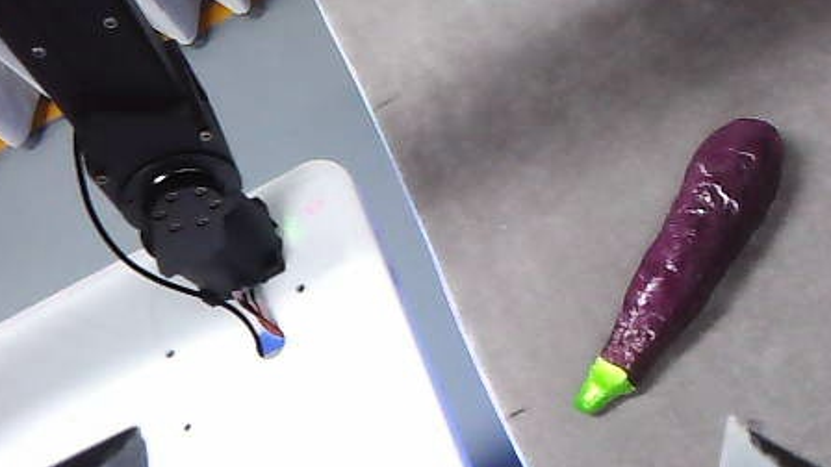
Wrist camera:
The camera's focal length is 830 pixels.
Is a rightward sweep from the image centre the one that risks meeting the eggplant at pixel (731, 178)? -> Yes
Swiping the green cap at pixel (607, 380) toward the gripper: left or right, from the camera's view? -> Left
